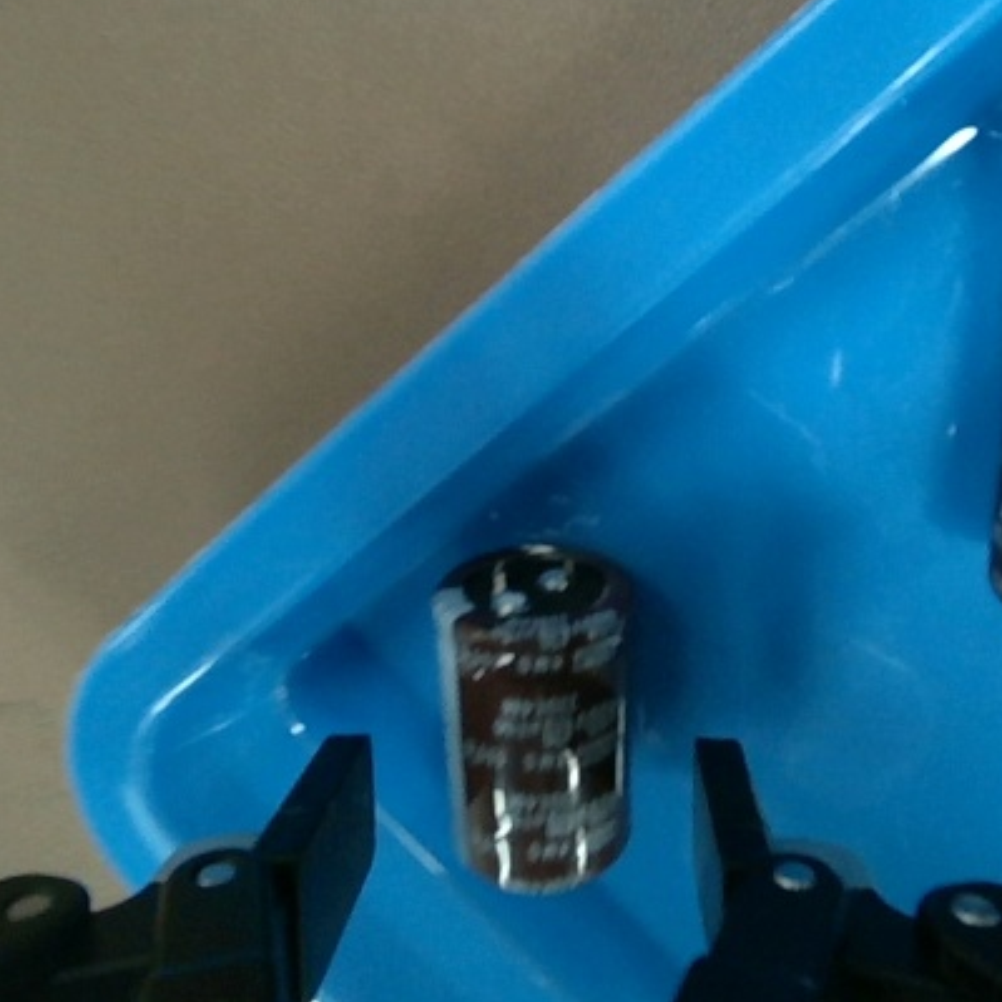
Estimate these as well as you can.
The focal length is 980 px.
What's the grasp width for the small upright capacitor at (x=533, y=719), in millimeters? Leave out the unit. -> 26
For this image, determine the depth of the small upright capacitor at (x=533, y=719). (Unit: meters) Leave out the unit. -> 0.135
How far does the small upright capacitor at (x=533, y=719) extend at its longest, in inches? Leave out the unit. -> 2.0
